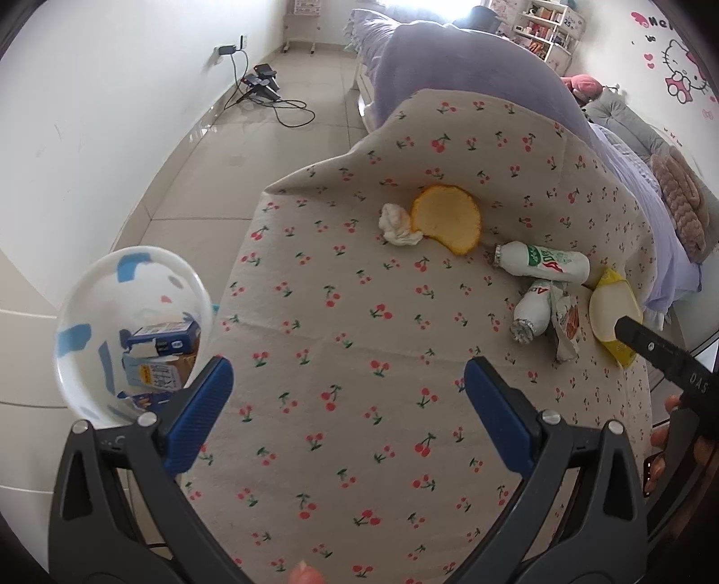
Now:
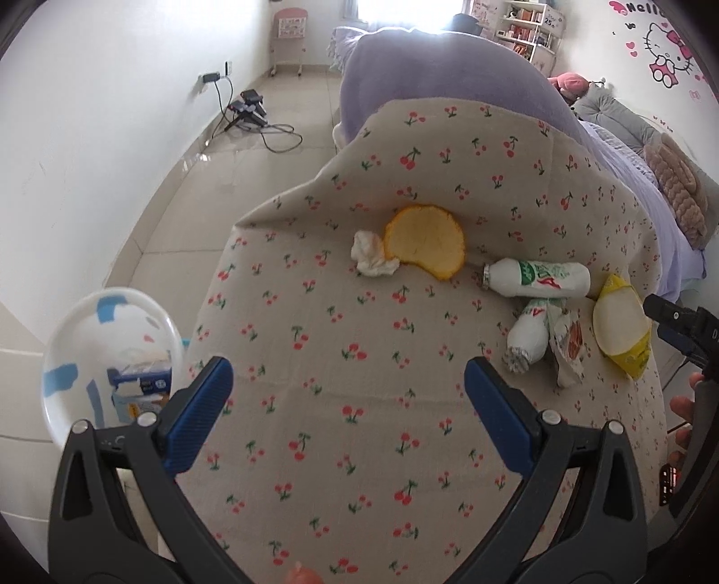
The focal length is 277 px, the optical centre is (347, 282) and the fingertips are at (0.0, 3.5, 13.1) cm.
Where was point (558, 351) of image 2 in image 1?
[558, 326]
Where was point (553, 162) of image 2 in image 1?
[564, 160]
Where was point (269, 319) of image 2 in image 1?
[303, 278]
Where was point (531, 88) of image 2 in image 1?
[551, 92]
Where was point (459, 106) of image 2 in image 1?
[487, 101]
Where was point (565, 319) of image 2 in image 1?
[565, 300]
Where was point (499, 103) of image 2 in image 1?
[521, 103]
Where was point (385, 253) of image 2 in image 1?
[411, 226]
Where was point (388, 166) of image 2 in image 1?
[420, 147]
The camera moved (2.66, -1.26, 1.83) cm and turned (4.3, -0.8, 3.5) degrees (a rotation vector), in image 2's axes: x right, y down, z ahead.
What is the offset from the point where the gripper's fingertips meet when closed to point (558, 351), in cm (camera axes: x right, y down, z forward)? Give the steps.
Same point in image 1: (558, 326)
Lens distortion: too large to triangulate
Estimated depth ≈ 16.7 cm
Right of the camera ≈ 16.7 cm
Down from the camera ≈ 5.4 cm
Offset = (right, down, depth) - fingertips = (16.7, 5.4, 16.7) - (0.0, 3.5, 13.1) = (16.7, 1.9, 3.6) cm
Between the fingers? no
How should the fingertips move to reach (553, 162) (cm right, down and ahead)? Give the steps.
Same point in image 1: (564, 160)
Lens distortion: too large to triangulate
Estimated depth ≈ 17.1 cm
Right of the camera ≈ 17.6 cm
Down from the camera ≈ -10.3 cm
Offset = (right, down, depth) - fingertips = (17.6, -10.3, 17.1) - (0.0, 3.5, 13.1) = (17.6, -13.8, 4.0) cm
Between the fingers? no
